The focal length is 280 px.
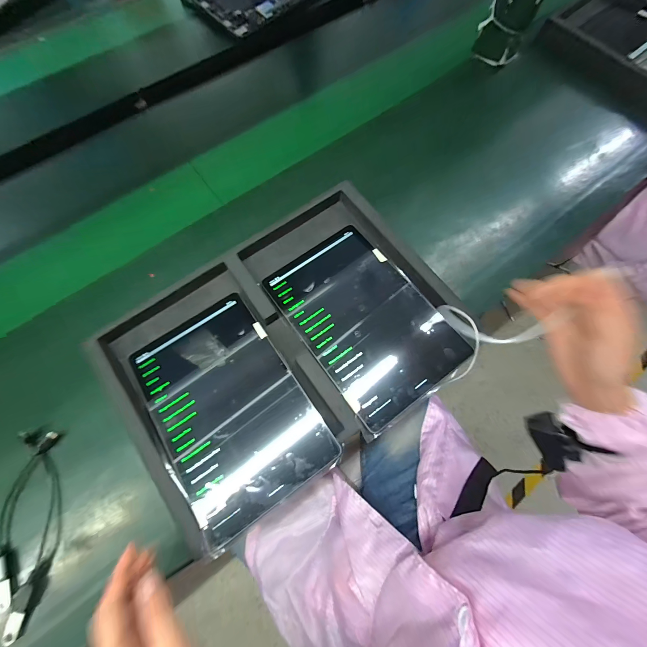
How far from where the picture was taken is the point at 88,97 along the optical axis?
73.0 centimetres

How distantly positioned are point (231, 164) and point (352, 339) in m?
0.384

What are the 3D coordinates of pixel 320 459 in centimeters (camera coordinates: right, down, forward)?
(-0.3, 15.3, 31.9)

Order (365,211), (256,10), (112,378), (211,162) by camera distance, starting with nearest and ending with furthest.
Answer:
(112,378)
(365,211)
(211,162)
(256,10)

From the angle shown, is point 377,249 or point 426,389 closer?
point 426,389

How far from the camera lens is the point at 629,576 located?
0.676ft

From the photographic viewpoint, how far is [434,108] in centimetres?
74.8

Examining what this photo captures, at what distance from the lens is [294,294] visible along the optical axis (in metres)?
0.403

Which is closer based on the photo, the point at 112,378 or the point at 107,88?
the point at 112,378

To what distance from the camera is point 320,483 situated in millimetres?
534

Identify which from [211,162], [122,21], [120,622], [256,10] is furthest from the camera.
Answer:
[122,21]

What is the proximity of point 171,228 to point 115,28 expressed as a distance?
2.181 feet

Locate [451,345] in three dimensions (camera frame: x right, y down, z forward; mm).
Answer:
(161, 28, 357)

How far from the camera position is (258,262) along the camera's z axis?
427mm

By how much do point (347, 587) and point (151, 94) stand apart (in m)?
0.902

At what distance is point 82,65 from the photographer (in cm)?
68.7

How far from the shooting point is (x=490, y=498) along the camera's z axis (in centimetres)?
46.9

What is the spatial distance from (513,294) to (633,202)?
27.43 inches

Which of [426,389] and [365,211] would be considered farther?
[365,211]

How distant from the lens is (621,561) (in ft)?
0.708

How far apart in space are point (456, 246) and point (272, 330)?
12.35 inches

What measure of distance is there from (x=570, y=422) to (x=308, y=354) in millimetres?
307

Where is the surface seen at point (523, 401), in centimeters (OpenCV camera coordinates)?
(73.3, 28.6, 104.2)
